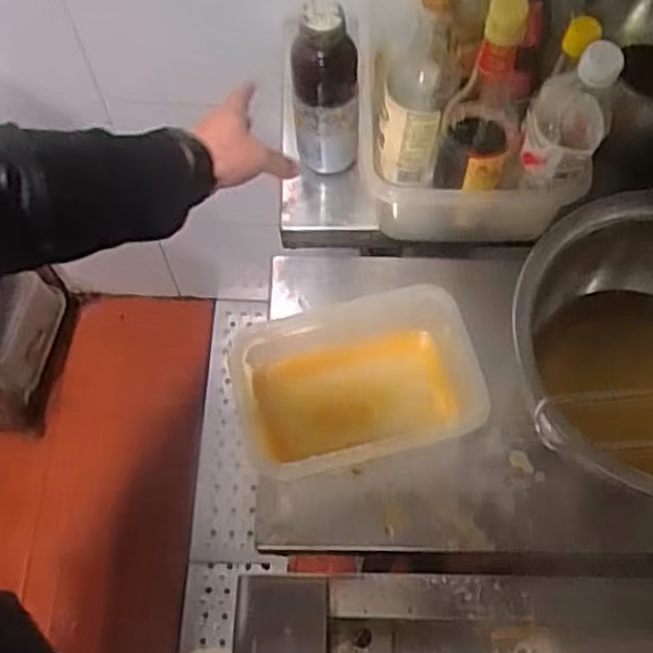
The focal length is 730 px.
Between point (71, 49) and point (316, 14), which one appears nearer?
point (316, 14)

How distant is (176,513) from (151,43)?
2.982 feet

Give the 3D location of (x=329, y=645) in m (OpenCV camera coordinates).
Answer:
(0.003, 0.287, 0.636)

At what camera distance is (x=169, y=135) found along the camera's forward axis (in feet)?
2.114

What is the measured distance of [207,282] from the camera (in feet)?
5.296

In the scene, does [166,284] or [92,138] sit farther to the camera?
[166,284]

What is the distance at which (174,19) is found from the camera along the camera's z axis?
976 mm

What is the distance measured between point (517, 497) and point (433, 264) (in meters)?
0.250

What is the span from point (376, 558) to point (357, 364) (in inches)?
7.14

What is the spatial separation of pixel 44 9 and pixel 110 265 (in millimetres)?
667

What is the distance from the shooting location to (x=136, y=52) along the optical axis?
1.020 m

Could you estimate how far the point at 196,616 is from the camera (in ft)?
4.574

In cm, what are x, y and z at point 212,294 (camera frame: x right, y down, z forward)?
(-25.0, -6.8, 162.9)

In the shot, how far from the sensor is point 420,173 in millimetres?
765

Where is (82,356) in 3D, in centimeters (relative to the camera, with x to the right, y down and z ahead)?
(-53.0, 6.8, 161.0)

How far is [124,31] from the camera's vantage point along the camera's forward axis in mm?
1005

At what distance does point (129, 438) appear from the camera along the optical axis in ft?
5.134

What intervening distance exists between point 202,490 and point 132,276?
48.6 cm

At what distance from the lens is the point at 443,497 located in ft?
2.135

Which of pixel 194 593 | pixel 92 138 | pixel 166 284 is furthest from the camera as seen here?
pixel 166 284

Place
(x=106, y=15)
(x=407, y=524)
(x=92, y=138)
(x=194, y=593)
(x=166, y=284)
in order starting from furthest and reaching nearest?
(x=166, y=284)
(x=194, y=593)
(x=106, y=15)
(x=407, y=524)
(x=92, y=138)

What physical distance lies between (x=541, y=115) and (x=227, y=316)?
1.069 metres

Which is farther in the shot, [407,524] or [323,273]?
[323,273]
